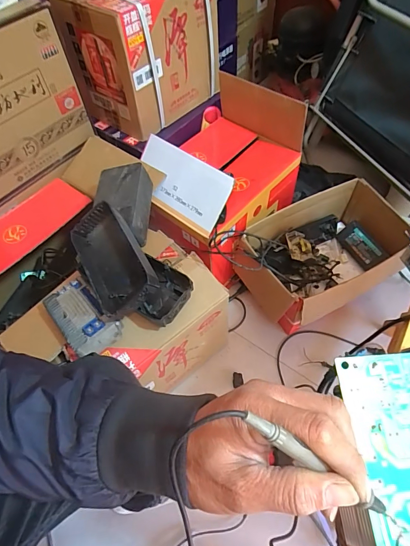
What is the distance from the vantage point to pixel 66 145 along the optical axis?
88.2cm

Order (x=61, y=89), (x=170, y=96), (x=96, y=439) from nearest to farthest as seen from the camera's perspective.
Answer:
(x=96, y=439)
(x=61, y=89)
(x=170, y=96)

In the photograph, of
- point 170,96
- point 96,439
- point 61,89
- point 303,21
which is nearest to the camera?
point 96,439

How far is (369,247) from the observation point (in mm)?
978

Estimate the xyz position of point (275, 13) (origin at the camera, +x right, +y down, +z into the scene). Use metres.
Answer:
(0.277, -1.027, 1.359)

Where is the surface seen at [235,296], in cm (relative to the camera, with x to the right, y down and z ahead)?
(8.9, 6.8, 100.5)

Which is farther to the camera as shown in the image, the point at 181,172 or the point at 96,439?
the point at 181,172

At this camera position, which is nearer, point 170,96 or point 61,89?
point 61,89

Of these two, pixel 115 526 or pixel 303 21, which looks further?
pixel 303 21

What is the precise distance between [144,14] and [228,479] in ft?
2.69

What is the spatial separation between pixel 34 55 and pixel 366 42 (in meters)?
0.82

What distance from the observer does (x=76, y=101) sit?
835 millimetres

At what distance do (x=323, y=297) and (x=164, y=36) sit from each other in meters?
0.68

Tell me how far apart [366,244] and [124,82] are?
0.76 metres

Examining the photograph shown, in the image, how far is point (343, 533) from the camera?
0.27 metres

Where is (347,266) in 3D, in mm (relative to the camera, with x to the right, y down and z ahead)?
(414, -20, 1004)

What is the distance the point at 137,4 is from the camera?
26.84 inches

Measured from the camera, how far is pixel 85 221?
0.66 meters

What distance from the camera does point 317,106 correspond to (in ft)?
3.53

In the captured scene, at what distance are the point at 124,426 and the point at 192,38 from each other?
89.6 cm

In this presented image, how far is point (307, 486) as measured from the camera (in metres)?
0.19

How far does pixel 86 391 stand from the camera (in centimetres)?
28.5

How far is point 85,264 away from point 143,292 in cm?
14.4
